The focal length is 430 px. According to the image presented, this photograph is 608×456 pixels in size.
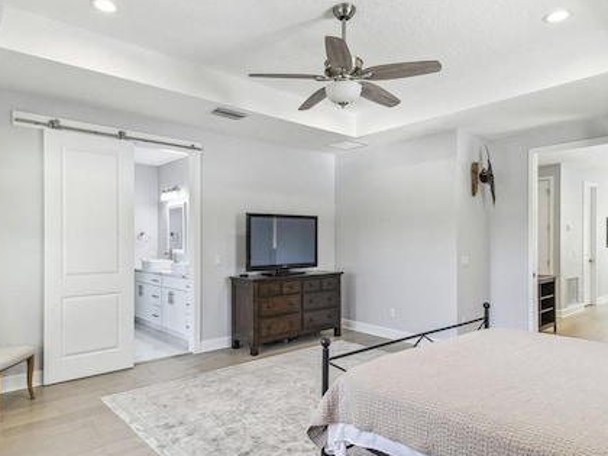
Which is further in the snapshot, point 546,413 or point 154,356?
point 154,356

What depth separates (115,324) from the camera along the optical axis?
164 inches

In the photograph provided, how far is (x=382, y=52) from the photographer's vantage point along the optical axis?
3558 mm

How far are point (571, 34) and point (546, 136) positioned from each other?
1.74m

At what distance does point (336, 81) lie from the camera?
2.86 metres

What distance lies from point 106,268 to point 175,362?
1213mm

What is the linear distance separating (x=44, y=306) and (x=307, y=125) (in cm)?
316

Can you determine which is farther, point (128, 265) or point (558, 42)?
point (128, 265)

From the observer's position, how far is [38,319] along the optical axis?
149 inches

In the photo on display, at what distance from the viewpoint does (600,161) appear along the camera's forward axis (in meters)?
7.24

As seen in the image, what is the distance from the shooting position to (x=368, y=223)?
5.87m

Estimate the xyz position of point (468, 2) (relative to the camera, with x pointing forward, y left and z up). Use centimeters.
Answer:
(284, -106, 144)

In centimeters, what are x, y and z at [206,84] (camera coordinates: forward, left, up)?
(393, 87, 127)

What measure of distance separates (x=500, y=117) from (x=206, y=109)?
9.71 feet

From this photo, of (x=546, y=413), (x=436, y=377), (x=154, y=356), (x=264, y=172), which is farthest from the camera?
(x=264, y=172)

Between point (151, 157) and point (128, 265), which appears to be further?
point (151, 157)

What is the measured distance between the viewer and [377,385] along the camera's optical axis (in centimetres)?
188

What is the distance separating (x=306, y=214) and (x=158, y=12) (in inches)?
135

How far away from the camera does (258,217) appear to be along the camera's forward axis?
5150mm

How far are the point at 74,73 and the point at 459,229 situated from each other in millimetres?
4040

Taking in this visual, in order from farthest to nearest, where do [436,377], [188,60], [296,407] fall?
[188,60] > [296,407] > [436,377]

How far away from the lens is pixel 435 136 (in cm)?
511

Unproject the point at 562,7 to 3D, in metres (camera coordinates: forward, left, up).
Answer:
(2.89, -1.70, 1.44)
